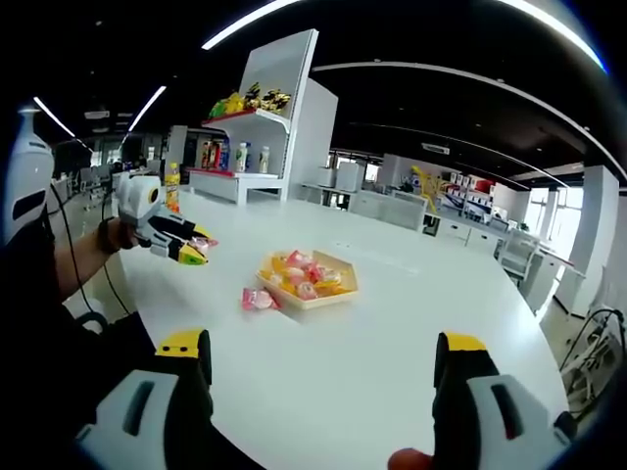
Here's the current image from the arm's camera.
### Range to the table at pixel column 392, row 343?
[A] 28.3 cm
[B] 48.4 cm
A

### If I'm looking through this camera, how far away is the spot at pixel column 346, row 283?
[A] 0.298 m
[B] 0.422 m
B

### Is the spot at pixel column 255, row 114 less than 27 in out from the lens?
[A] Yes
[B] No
B

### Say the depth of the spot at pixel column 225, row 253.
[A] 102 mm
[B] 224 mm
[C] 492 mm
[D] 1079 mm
C

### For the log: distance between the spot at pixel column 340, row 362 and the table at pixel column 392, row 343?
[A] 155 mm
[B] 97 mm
B

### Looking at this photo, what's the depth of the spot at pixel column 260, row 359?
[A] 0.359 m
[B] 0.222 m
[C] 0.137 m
B

